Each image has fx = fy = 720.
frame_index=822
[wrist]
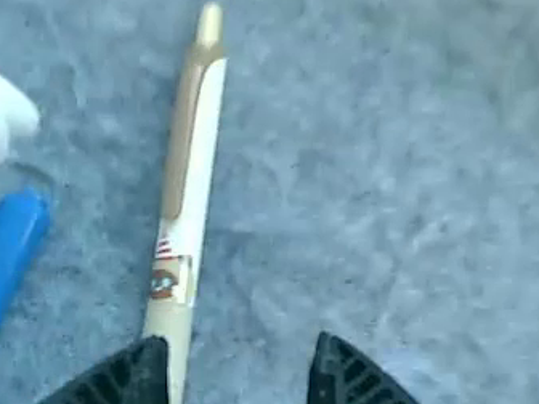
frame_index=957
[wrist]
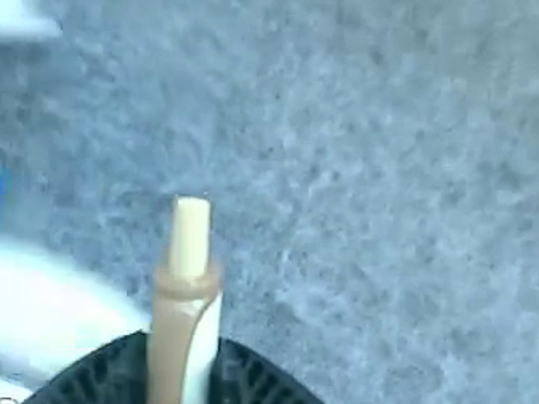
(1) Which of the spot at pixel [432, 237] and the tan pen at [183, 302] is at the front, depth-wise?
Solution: tan pen at [183, 302]
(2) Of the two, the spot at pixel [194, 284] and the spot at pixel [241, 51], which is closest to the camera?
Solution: spot at pixel [194, 284]
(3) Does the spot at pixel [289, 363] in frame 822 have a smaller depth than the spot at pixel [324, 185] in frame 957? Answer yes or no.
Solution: yes
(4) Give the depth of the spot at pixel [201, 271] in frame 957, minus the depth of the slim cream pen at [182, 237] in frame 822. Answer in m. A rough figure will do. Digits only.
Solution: -0.05
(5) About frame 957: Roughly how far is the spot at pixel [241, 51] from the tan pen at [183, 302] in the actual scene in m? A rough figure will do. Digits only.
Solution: 0.12
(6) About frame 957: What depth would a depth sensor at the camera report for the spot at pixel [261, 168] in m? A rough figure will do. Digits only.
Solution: 0.22
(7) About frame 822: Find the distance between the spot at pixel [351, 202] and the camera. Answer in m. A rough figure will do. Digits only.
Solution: 0.18
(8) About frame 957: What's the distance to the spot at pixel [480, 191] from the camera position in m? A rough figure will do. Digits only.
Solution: 0.22
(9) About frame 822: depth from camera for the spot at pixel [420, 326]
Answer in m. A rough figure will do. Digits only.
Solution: 0.18
